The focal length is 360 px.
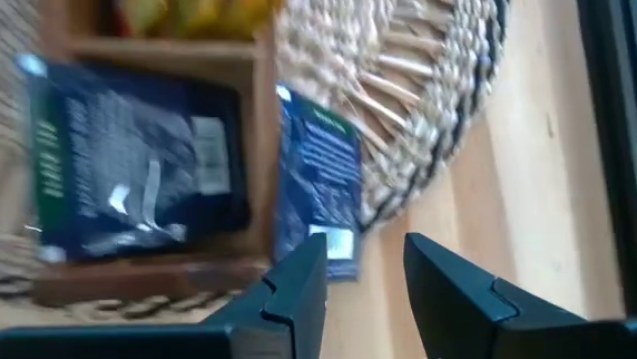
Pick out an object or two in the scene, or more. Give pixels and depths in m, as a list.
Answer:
- dark tea sachet [130, 161]: 0.130 m
- blue sachet [316, 166]: 0.152 m

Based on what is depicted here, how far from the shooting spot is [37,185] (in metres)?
0.116

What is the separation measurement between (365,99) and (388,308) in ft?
0.360

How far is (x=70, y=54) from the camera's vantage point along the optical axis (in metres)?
0.128

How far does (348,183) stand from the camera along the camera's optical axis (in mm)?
168

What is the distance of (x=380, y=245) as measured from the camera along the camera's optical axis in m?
0.187

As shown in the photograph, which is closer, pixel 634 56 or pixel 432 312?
pixel 432 312

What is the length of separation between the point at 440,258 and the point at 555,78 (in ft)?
0.593

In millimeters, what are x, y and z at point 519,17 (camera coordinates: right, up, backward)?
(117, 94, -204)

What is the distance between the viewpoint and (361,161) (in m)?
0.182

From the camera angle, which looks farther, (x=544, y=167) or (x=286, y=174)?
(x=544, y=167)

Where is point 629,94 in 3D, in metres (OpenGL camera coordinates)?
(0.176, 0.048, -0.195)

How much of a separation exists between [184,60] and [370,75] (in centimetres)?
9.5

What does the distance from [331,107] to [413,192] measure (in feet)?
0.201

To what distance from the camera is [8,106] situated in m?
0.174

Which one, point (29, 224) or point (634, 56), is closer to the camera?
point (29, 224)

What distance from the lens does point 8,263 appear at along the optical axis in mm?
169

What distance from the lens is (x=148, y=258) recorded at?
0.131 meters
